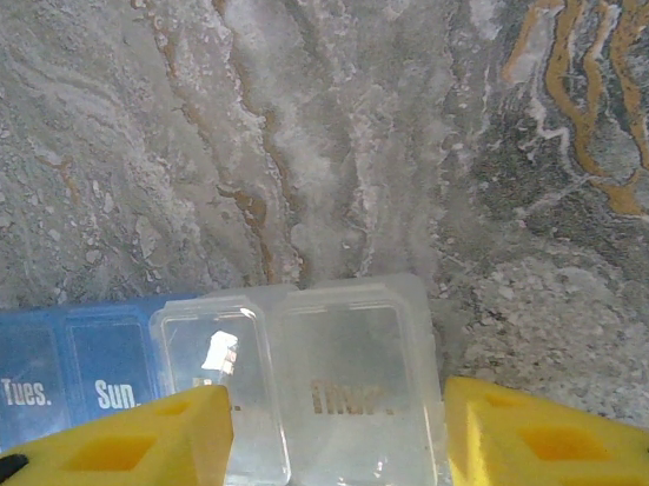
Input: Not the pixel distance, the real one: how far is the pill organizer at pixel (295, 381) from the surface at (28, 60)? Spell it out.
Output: Twelve centimetres
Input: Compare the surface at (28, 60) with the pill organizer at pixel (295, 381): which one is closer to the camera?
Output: The pill organizer at pixel (295, 381)
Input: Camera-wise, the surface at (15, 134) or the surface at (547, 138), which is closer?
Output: The surface at (547, 138)
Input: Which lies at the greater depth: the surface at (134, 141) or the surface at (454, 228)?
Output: The surface at (134, 141)
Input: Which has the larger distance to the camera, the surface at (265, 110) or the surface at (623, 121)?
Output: The surface at (265, 110)
